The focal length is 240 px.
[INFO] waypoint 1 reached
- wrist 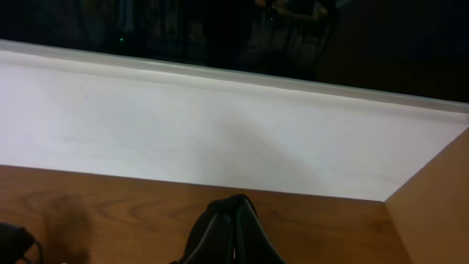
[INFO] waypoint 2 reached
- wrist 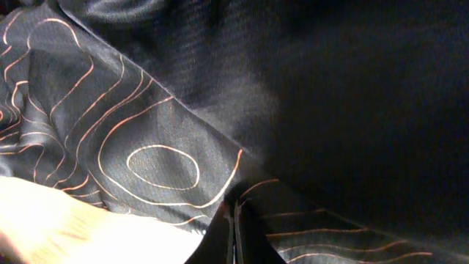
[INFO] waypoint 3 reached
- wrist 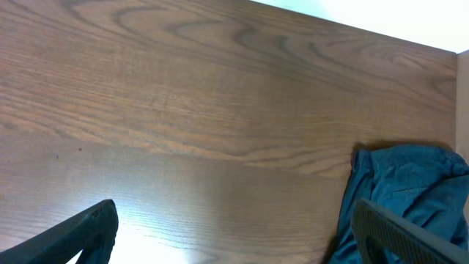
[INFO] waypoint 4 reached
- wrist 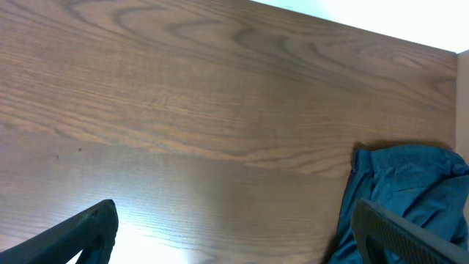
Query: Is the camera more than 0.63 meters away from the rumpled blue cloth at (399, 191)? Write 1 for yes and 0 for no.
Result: 0
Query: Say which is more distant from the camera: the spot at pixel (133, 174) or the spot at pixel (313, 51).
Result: The spot at pixel (313, 51)
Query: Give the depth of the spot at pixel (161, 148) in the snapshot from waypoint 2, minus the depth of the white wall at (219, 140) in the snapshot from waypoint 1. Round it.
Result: -0.52 meters
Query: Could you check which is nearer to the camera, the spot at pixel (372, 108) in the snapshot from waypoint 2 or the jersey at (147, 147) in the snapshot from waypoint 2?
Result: The spot at pixel (372, 108) in the snapshot from waypoint 2
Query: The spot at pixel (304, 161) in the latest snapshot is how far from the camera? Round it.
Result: 0.49 meters
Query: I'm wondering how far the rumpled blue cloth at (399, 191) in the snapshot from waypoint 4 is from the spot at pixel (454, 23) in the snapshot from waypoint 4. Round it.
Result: 0.37 meters
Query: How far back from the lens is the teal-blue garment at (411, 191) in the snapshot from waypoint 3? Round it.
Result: 0.48 meters
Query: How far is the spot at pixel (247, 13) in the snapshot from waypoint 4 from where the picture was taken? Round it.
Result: 0.51 meters
